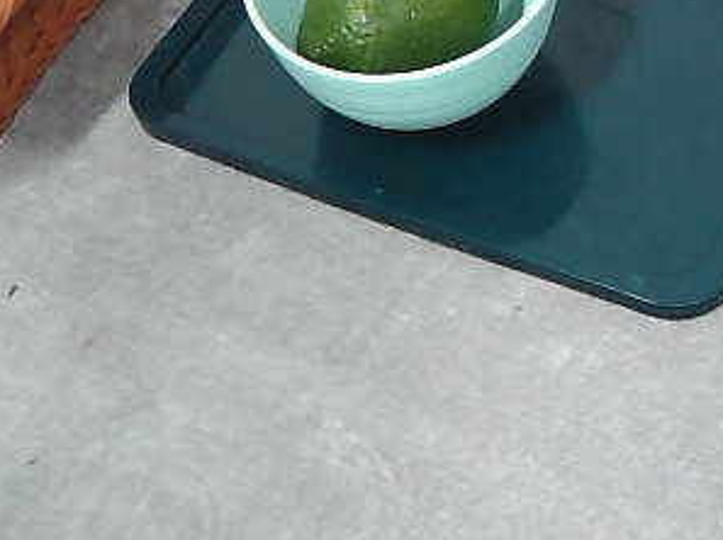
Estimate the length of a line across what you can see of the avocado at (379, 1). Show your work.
Actual size ≈ 7.0 cm
Opposite edges: (307, 1), (497, 1)
Size in pixels = 497 - 307 = 190 px
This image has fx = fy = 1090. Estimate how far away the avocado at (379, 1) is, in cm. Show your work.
Distance from the camera = focal length * actual size / size in pixels = 1090 * 7.0 / 190 = 40.2 cm
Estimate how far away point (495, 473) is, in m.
0.366
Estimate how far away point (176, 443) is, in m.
0.384
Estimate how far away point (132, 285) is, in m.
0.419
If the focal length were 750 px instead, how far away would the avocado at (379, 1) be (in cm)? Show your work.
Distance from the camera = focal length * actual size / size in pixels = 750 * 7.0 / 190 = 27.6 cm
